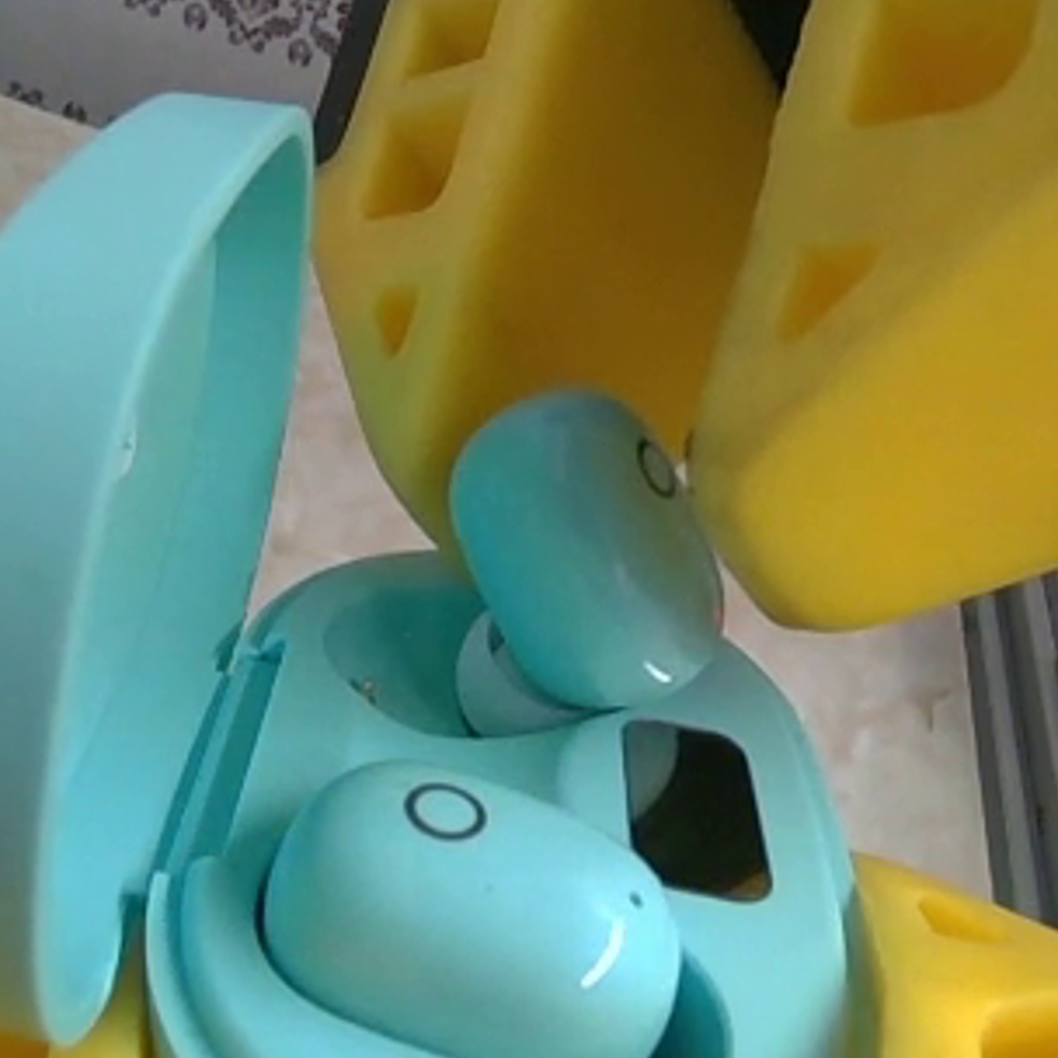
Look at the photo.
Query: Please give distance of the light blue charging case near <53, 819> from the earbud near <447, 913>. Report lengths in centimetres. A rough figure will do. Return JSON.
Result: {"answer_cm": 2}
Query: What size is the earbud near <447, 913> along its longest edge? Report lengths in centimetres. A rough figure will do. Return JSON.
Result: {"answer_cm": 2}
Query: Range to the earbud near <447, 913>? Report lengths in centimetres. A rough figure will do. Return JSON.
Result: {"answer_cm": 6}
